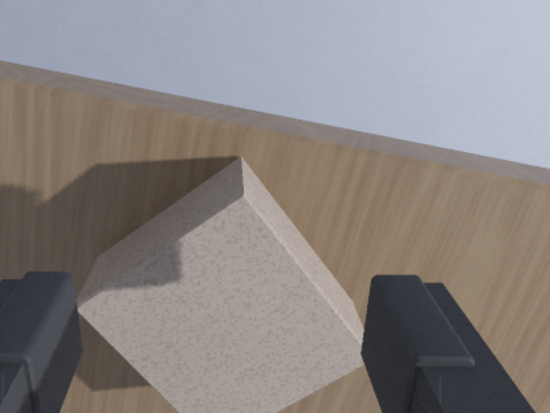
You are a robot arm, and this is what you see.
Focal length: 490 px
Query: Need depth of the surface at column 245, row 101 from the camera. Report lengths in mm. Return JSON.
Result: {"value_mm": 833}
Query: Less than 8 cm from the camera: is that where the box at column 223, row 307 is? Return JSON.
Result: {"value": false}
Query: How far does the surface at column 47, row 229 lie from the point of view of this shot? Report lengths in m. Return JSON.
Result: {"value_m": 0.168}
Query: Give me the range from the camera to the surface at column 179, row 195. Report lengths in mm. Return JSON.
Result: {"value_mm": 167}
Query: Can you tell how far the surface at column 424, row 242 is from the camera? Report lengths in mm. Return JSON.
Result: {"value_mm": 183}
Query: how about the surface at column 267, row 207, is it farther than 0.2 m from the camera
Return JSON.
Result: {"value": false}
